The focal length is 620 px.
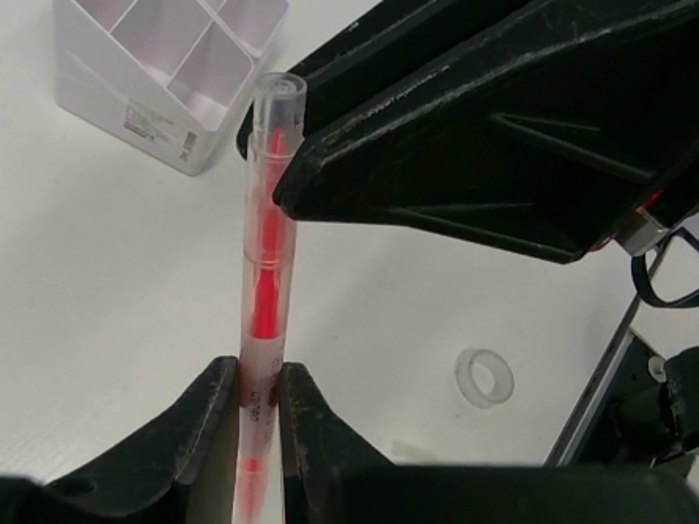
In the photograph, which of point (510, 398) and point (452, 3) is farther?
point (510, 398)

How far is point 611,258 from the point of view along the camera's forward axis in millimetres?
741

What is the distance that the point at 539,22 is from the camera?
0.100 meters

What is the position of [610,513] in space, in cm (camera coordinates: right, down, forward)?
(1.4, 1.4, 3.4)

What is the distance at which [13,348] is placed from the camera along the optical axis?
42.0cm

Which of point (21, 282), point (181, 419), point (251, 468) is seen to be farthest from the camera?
point (21, 282)

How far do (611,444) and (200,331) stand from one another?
0.406 metres

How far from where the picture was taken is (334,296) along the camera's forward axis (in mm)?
558

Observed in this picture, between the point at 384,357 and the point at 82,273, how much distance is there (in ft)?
0.876

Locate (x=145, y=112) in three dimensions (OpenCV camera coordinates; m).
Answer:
(-0.166, -0.122, 0.494)

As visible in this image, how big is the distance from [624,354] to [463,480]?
27.66 inches

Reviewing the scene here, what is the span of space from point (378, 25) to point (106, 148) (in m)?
0.476

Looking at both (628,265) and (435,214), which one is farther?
(628,265)

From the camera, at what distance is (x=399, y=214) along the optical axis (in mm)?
112

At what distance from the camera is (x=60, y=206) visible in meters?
0.483

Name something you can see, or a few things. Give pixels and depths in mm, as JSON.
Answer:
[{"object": "pen", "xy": [271, 230], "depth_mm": 111}]

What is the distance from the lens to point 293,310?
1.751ft

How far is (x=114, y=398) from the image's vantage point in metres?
0.435
